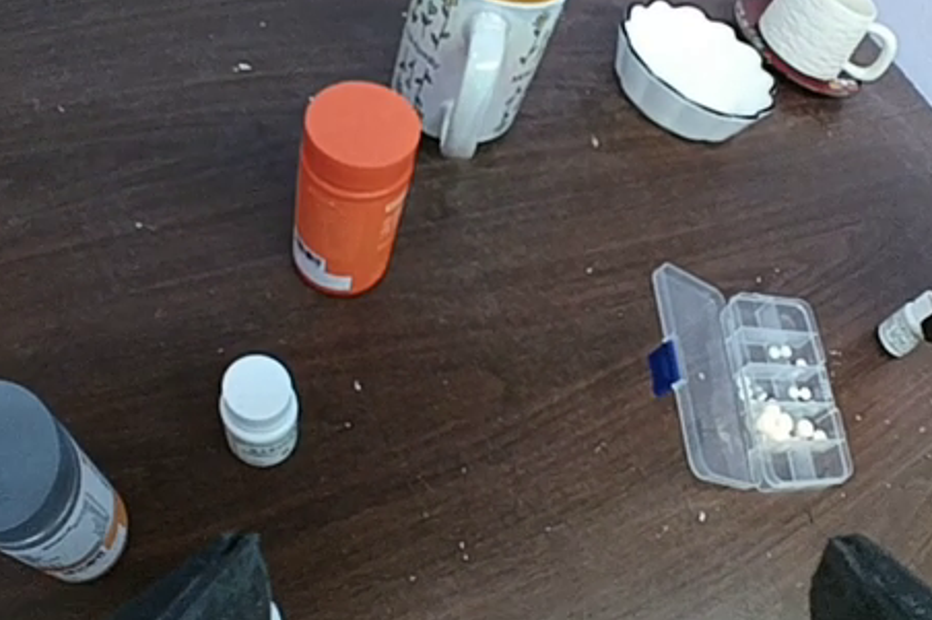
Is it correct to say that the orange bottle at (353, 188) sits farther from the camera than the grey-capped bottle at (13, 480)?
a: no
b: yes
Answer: b
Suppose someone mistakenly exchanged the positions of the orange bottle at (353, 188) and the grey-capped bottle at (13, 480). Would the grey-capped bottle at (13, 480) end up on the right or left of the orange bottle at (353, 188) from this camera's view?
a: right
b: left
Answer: a
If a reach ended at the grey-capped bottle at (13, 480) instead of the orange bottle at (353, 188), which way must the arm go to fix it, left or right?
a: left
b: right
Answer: b
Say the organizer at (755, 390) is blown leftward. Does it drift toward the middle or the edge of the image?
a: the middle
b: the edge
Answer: a
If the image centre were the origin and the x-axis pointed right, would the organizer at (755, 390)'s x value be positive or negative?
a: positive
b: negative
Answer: a
